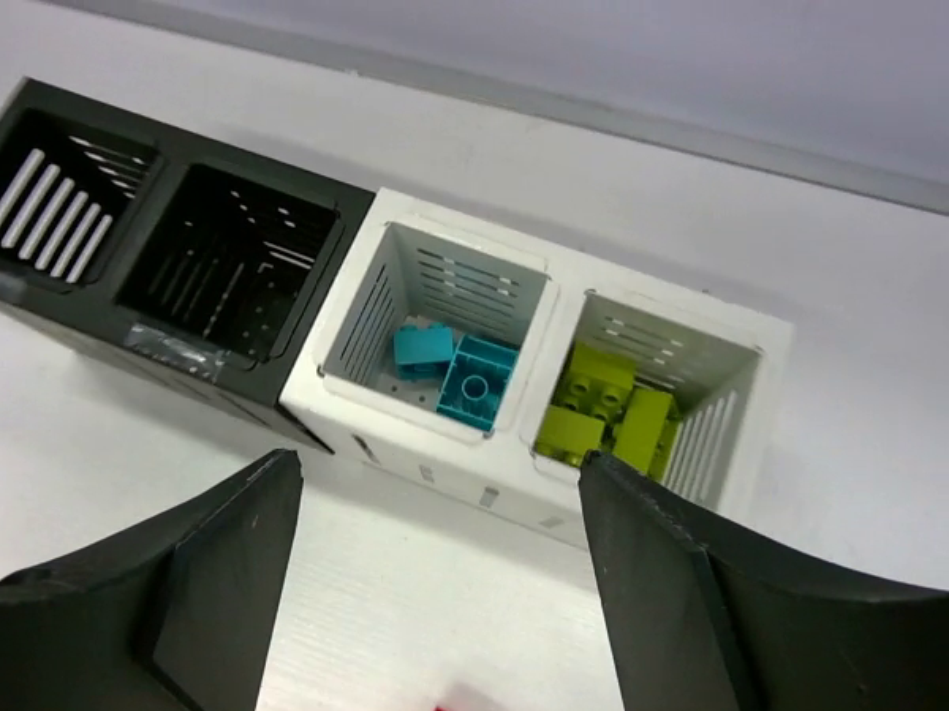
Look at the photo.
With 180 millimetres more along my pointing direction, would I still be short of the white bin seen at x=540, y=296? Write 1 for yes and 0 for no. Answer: 0
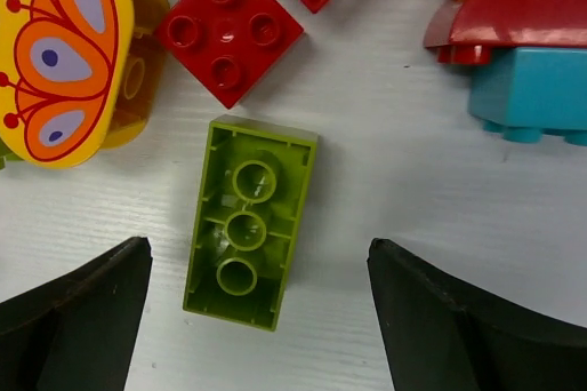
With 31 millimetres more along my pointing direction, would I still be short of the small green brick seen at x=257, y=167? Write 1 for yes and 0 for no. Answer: 0
